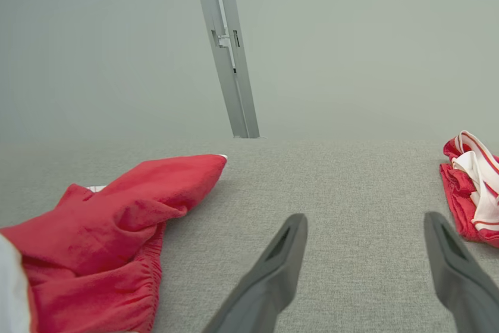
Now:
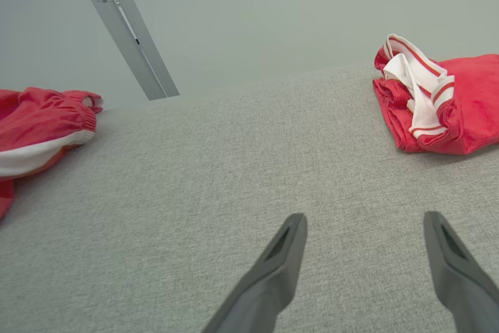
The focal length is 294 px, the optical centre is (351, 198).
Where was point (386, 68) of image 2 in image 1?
[456, 160]
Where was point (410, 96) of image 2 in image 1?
[474, 189]
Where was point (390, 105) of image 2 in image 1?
[454, 191]
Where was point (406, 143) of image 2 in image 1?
[467, 232]
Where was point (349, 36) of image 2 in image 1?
[415, 109]
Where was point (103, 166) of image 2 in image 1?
[208, 194]
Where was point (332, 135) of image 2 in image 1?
[400, 208]
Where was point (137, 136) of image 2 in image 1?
[236, 173]
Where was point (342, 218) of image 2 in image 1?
[406, 289]
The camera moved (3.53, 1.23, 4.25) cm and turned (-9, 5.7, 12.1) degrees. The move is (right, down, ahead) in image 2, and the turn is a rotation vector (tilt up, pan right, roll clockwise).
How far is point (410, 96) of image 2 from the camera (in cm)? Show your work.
Same point in image 1: (474, 189)
Lens distortion: small
With the camera's turn undone = (474, 189) rotated by (9, -5.7, -12.1) degrees = (434, 121)
Disparity in y = 121 - 96 = 25 px
Pixels from centre = 121 - 198 = -77 px
Depth = (focal length * move down - pixels from centre * move ahead) / disparity = (294 * 1.23 - (-77) * 4.25) / 25 = (361.62 - (-327.25)) / 25 = 688.87 / 25 = 27.6 cm
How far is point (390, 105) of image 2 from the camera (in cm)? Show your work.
Same point in image 1: (454, 191)
Lens distortion: small
With the camera's turn undone = (454, 191) rotated by (9, -5.7, -12.1) degrees = (416, 127)
Disparity in x = 416 - 390 = 26 px
Pixels from centre = 416 - 351 = 65 px
Depth = (focal length * move right - pixels from centre * move ahead) / disparity = (294 * 3.53 - 65 * 4.25) / 26 = (1037.82 - 276.25) / 26 = 761.57 / 26 = 29.3 cm
